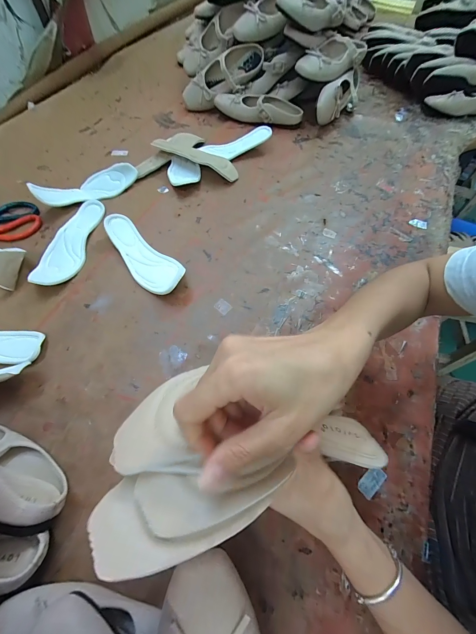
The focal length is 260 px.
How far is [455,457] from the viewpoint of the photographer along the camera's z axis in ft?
1.212

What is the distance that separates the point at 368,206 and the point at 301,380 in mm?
573

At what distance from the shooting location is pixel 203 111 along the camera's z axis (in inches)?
30.48

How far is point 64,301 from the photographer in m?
0.430

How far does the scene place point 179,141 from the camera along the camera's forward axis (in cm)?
62.8

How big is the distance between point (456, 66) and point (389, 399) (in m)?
0.957

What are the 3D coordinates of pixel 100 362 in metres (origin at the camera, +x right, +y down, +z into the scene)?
(-0.207, 0.069, 0.386)

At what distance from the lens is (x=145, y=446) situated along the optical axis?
0.179 meters

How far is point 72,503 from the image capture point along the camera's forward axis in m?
0.301

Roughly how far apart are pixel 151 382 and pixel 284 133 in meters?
0.740

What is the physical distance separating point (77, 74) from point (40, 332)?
0.981m

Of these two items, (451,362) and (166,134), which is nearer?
(166,134)

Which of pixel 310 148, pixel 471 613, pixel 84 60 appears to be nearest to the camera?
pixel 471 613

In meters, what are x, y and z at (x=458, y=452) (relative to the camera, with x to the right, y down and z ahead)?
(0.318, 0.196, 0.370)

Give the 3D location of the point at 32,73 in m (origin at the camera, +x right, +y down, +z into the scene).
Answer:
(-0.600, -0.712, 0.748)

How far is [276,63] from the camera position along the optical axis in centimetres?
70.8

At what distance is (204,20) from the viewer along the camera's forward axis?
0.798 meters

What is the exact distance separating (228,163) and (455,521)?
0.746 metres

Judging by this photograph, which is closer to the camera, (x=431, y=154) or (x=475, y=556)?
(x=475, y=556)

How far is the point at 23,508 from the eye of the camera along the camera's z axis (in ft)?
0.841

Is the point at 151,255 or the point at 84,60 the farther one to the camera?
the point at 84,60

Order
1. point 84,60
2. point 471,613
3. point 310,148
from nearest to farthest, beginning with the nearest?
point 471,613
point 310,148
point 84,60

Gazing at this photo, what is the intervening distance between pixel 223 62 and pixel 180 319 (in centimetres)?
77.2
